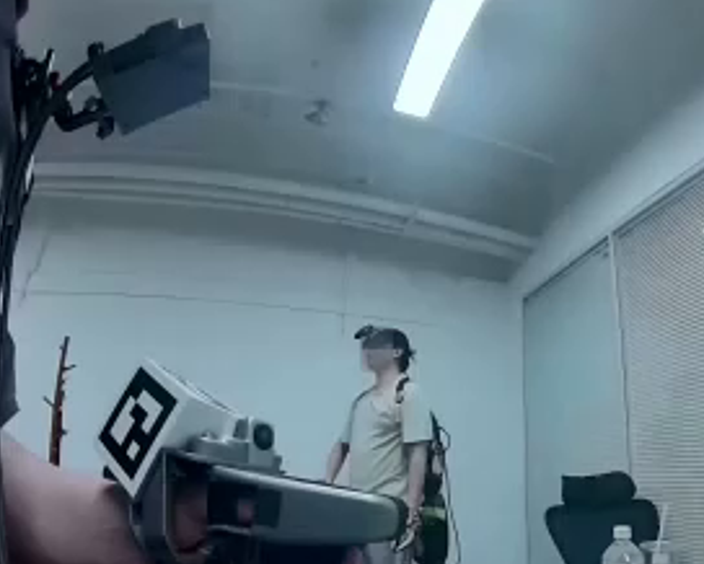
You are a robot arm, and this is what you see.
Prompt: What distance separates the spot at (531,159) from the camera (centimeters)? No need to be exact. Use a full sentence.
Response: The camera is separated from the spot at (531,159) by 277 centimeters.

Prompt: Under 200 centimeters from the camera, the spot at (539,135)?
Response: no

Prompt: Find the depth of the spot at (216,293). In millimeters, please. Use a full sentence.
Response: Relative to the camera, the spot at (216,293) sits at a depth of 3211 millimeters.

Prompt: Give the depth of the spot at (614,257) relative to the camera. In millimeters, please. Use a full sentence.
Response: The camera sees the spot at (614,257) at a depth of 1892 millimeters.

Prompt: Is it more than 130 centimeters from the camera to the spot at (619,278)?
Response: yes

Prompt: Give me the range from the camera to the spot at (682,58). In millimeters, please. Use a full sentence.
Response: From the viewpoint of this photo, the spot at (682,58) is 1584 millimeters away.

